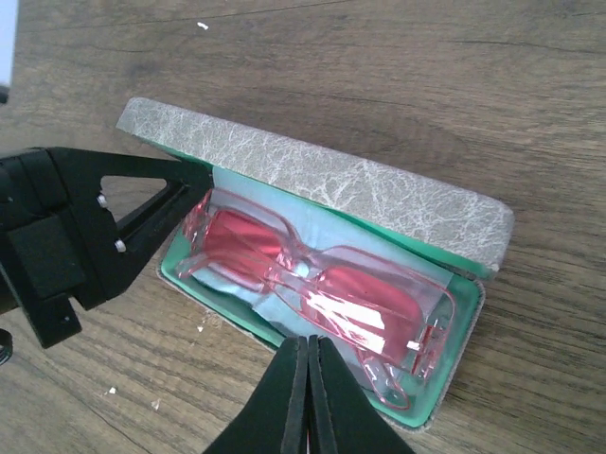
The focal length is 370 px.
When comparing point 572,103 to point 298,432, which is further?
point 572,103

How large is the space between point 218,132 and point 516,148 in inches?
5.50

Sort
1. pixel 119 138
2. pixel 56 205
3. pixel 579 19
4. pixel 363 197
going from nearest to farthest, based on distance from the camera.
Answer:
pixel 363 197 < pixel 56 205 < pixel 579 19 < pixel 119 138

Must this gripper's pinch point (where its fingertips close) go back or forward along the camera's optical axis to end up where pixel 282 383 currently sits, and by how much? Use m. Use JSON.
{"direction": "back", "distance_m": 0.026}

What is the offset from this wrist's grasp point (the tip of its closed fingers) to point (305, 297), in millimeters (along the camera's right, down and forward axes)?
(0, -1, 78)

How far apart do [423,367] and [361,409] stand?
10.3 cm

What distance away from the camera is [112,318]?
0.767 ft

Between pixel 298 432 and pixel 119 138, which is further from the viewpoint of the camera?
pixel 119 138

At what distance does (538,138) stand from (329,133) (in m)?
0.107

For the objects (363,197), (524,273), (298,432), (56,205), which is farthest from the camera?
(524,273)

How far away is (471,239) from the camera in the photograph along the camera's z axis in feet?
0.316

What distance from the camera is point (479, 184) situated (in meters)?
0.176

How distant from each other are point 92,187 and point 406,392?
0.493 feet

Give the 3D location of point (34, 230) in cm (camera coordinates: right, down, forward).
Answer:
(-8.8, 0.1, 12.0)

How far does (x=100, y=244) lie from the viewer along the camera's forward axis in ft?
0.479

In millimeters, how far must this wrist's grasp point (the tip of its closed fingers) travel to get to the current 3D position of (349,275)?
75

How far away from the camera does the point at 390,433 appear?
0.176 feet

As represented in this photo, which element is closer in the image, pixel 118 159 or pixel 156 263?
pixel 118 159

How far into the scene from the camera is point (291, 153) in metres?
0.119

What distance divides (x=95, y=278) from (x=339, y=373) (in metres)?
0.113

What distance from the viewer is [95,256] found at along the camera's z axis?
14.3cm

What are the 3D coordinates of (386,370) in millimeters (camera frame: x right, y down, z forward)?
(36, 60, 154)

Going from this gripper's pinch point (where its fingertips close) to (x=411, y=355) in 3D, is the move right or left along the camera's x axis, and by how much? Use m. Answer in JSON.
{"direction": "right", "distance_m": 0.044}

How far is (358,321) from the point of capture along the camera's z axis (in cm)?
16.0

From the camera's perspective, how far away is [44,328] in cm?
12.6

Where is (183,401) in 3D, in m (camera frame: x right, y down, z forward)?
(-0.063, 0.094, 0.197)

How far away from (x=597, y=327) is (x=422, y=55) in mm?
162
